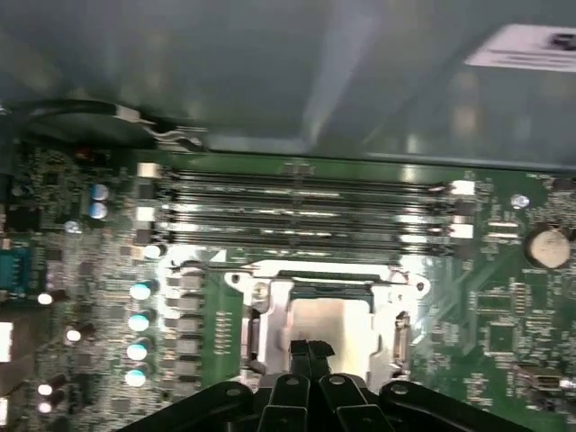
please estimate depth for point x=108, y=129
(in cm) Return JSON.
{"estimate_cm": 15.3}
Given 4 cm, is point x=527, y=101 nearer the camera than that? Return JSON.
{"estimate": false}
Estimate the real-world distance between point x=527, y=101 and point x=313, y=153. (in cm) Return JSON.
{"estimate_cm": 9.6}
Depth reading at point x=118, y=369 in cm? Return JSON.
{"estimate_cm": 17.6}
